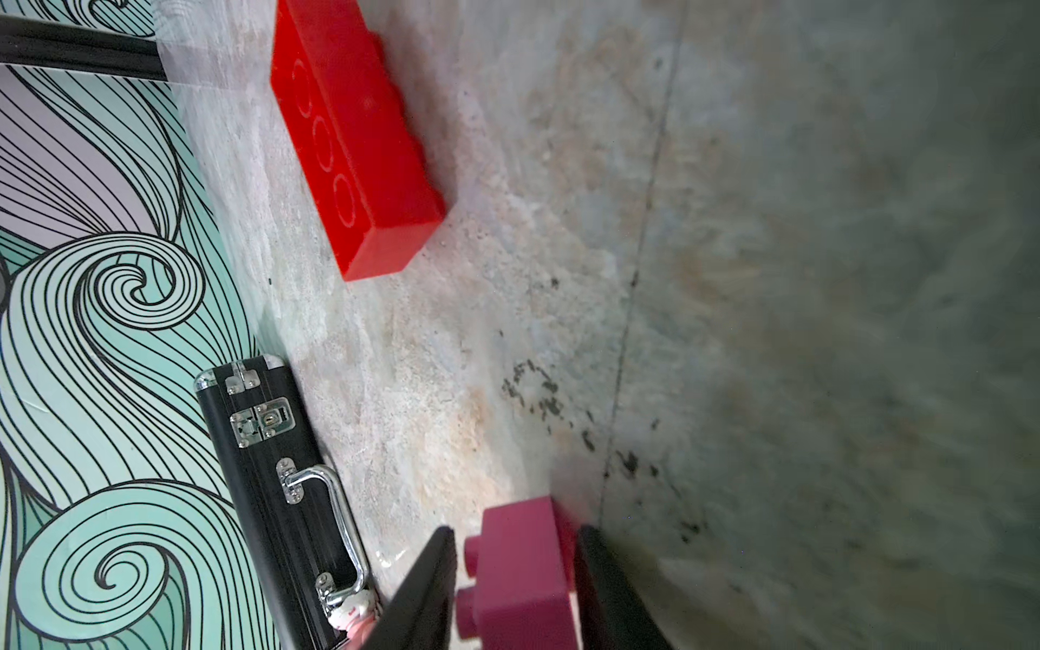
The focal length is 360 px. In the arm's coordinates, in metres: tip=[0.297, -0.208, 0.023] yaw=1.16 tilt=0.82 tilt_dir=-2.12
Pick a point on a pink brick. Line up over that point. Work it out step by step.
Pink brick: pixel (517, 567)
Where the gripper would land: (513, 538)
Gap right in the picture ≈ 0.011 m
Gap up in the picture ≈ 0.010 m (measured in the arm's xy plane; from this camera angle, the point appears below the landing spot)
Picture right, in the arm's axes = (cos(yaw), sin(yaw)) = (cos(1.16), sin(1.16)) = (0.399, 0.917)
Picture up, in the arm's axes = (-sin(yaw), cos(yaw)) = (-0.917, 0.399)
Move = gap right · picture right + gap up · picture up = 0.011 · (0.399, 0.917) + 0.010 · (-0.917, 0.399) = (-0.005, 0.014) m
New position = tip + move = (0.297, -0.208) + (-0.005, 0.014) = (0.292, -0.194) m
Length of the move = √((-0.005)² + 0.014²) = 0.015 m
Lined up already (within 0.02 m)? 0.015 < 0.02, so yes
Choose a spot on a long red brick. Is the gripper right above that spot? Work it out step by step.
Long red brick: pixel (359, 141)
Where the gripper would land: (513, 538)
Gap right in the picture ≈ -0.047 m
Gap up in the picture ≈ 0.091 m
Picture right, in the arm's axes = (cos(yaw), sin(yaw)) = (cos(1.16), sin(1.16)) = (0.399, 0.917)
Picture up, in the arm's axes = (-sin(yaw), cos(yaw)) = (-0.917, 0.399)
Move = gap right · picture right + gap up · picture up = -0.047 · (0.399, 0.917) + 0.091 · (-0.917, 0.399) = (-0.102, -0.007) m
New position = tip + move = (0.297, -0.208) + (-0.102, -0.007) = (0.195, -0.215) m
Length of the move = √((-0.102)² + (-0.007)²) = 0.102 m
Lined up (within 0.02 m)? 0.102 ≥ 0.02, so no
